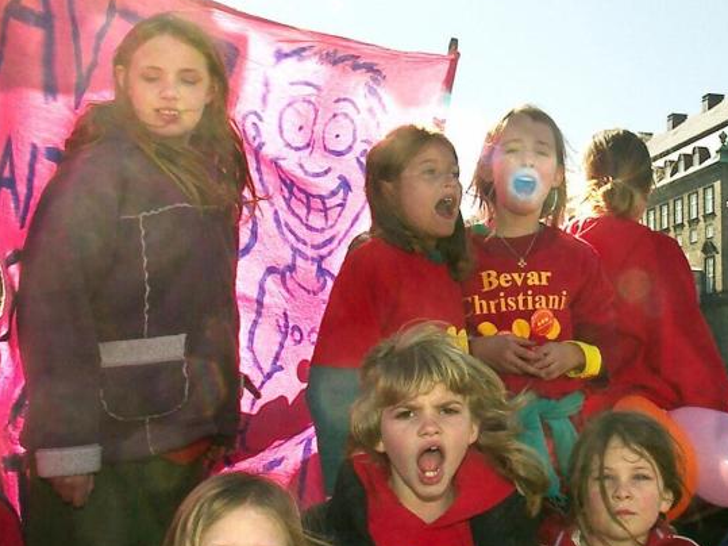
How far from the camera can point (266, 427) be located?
10.3 feet

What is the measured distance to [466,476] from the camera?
2194 millimetres

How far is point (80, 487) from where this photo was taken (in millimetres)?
2204

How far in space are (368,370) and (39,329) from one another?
70 cm

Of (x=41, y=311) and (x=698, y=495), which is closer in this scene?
(x=41, y=311)

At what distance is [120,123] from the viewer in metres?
2.45

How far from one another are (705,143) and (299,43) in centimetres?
272

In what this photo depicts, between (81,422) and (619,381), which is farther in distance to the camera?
(619,381)

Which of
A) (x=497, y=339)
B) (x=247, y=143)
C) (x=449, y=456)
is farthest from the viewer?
(x=247, y=143)

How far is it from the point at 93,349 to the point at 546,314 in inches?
46.6

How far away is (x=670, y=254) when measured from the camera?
10.1 feet

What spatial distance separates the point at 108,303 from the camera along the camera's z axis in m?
2.34

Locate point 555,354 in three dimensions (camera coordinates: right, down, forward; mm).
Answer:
(489, 207, 2605)

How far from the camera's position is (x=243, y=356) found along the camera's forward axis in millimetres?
3172

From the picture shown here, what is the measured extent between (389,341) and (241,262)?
101 cm

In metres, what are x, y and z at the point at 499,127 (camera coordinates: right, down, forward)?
(0.38, -0.40, 2.91)

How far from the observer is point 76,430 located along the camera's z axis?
2189mm

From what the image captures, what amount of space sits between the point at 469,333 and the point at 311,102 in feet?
3.37

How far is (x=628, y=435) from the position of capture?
2.33 metres

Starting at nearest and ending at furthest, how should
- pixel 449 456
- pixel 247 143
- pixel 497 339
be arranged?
pixel 449 456, pixel 497 339, pixel 247 143

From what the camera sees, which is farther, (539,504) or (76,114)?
(76,114)

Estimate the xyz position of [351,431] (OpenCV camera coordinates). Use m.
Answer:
(-0.03, 0.36, 2.32)

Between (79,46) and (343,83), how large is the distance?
97 centimetres
